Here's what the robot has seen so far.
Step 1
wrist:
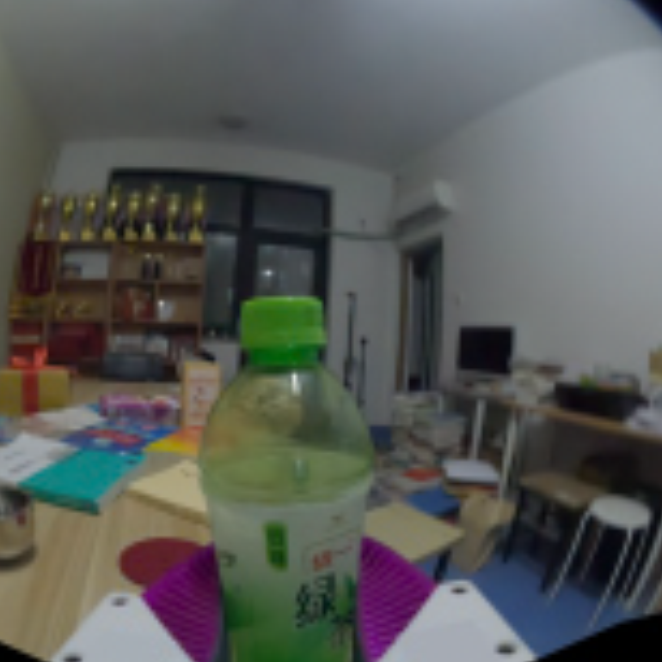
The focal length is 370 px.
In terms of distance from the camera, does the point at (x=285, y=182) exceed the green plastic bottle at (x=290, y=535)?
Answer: yes
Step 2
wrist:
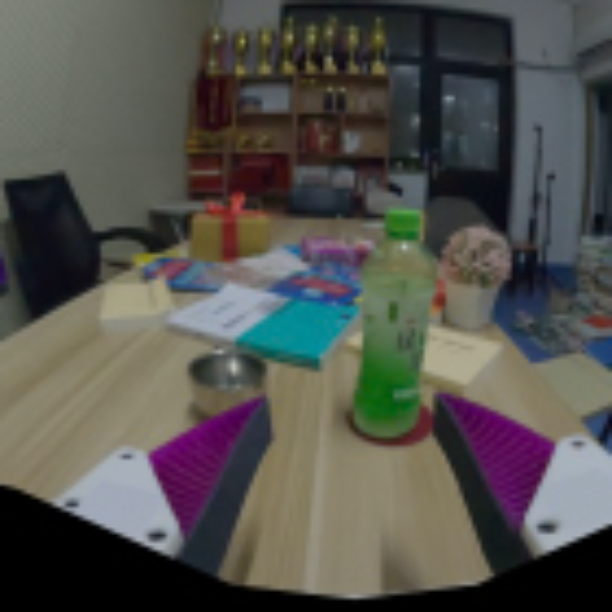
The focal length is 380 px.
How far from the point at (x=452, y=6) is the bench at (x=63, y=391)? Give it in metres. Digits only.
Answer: 3.87
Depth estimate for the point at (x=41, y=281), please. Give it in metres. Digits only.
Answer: 1.24
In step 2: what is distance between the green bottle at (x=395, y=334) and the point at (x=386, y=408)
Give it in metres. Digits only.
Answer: 0.08
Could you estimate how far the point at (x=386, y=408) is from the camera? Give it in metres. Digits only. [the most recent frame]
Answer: 0.33
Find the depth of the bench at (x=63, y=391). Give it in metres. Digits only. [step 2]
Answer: 0.41
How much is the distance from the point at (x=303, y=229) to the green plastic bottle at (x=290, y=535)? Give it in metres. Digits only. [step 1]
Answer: 3.71
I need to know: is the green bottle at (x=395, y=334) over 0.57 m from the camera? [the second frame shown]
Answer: no
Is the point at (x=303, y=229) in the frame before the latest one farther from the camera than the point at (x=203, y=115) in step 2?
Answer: yes
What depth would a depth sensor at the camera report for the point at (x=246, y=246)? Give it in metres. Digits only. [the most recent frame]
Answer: 1.00
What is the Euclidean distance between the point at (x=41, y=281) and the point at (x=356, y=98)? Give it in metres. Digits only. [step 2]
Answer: 2.86
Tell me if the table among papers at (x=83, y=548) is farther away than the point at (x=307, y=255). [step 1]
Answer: no
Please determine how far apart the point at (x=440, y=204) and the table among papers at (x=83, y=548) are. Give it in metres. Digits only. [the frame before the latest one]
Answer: 3.38
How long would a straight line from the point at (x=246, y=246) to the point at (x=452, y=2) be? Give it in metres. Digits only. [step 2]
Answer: 3.34
